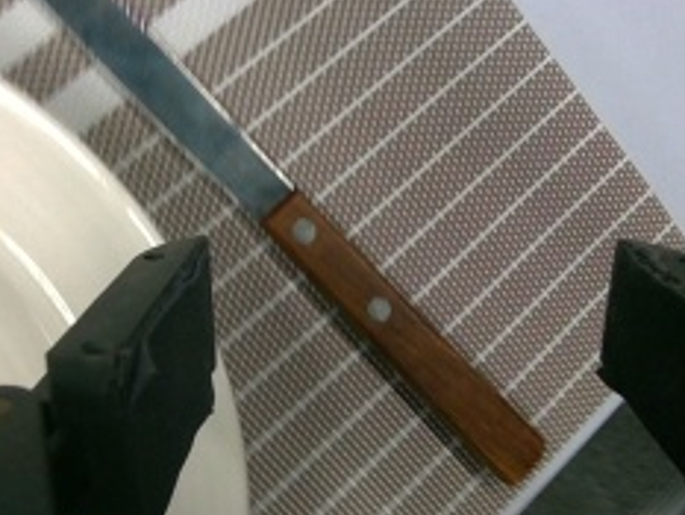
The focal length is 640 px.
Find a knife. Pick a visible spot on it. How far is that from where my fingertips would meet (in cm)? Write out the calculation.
Where the fingertips would meet: pixel (405, 277), depth ≈ 11.2 cm
Knife: pixel (501, 439), depth ≈ 16.8 cm
Ahead = object depth − fingertip depth = 16.8 − 11.2 = 5.6 cm
Right of the fingertips ≈ 3.0 cm
Down from the fingertips ≈ 4.6 cm
Distance = √(ahead² + right² + down²) = √(5.6² + 3.0² + 4.6²) = 7.8 cm
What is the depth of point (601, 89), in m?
0.19
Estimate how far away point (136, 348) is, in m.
0.07
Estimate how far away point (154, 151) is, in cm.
16.0
